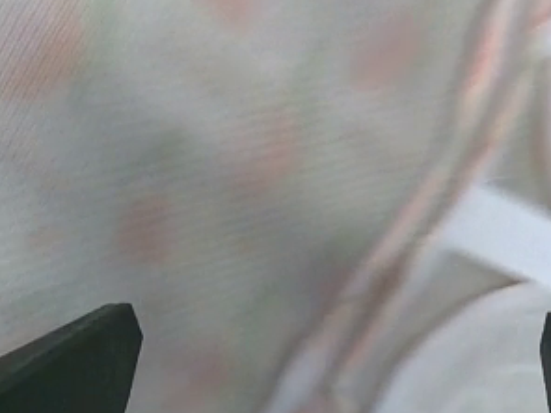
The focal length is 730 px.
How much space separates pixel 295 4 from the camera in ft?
0.704

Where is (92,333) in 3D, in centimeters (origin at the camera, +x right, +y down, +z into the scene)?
(-3.1, 2.2, 13.0)

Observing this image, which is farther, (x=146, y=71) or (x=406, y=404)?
(x=406, y=404)

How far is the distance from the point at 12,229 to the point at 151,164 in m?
0.040

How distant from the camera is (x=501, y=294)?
0.860ft

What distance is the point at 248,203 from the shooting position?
22.3 cm

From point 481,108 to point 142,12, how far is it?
11.3 centimetres

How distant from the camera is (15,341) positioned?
8.27 inches

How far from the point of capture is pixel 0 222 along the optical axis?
203 millimetres

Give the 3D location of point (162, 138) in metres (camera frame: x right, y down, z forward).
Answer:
(-0.031, -0.019, 0.211)

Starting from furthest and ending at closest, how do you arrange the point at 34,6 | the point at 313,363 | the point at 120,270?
the point at 313,363, the point at 120,270, the point at 34,6

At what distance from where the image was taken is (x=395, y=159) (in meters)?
0.236

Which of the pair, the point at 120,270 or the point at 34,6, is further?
the point at 120,270

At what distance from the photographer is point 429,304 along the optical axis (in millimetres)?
253

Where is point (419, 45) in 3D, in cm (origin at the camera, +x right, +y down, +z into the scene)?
(4.6, -5.1, 23.0)

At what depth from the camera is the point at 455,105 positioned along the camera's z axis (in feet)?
0.782

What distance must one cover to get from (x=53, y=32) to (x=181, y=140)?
0.141ft

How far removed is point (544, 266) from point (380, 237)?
0.073 meters

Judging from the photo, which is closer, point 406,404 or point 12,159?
point 12,159

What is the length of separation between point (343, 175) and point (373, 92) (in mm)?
28

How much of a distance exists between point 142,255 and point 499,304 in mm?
132

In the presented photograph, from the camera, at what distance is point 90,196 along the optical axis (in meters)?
0.208

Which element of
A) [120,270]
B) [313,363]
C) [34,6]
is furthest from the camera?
[313,363]
